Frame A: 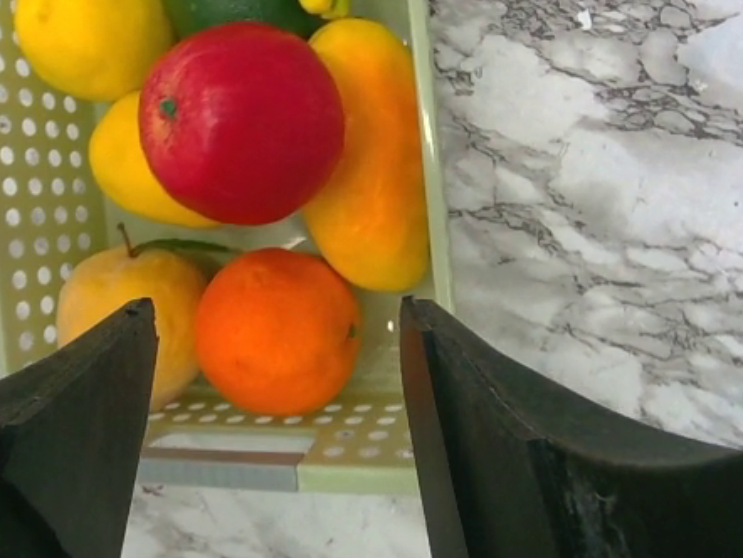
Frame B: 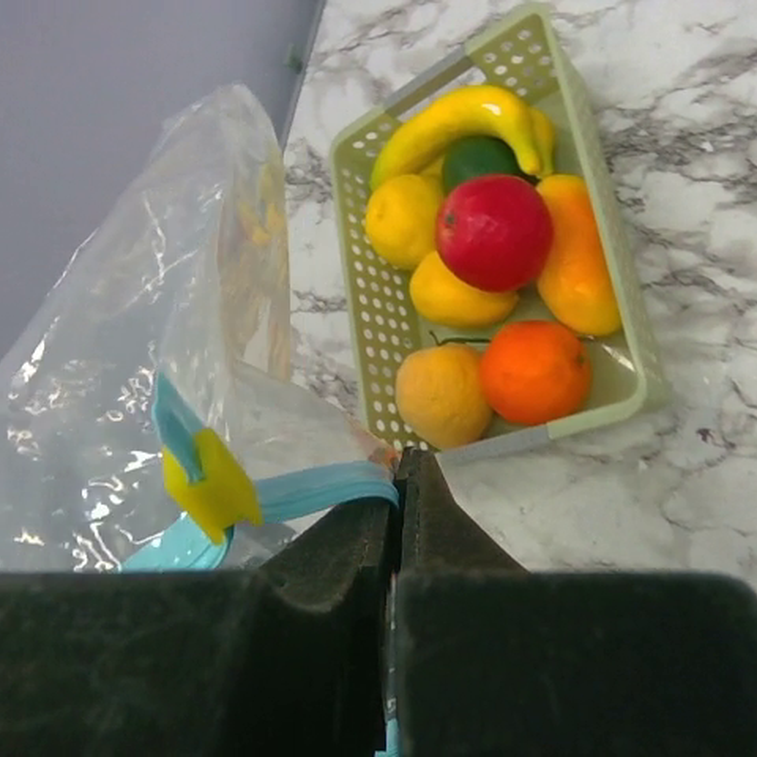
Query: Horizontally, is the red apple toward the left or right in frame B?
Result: right
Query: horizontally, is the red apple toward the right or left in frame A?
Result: left
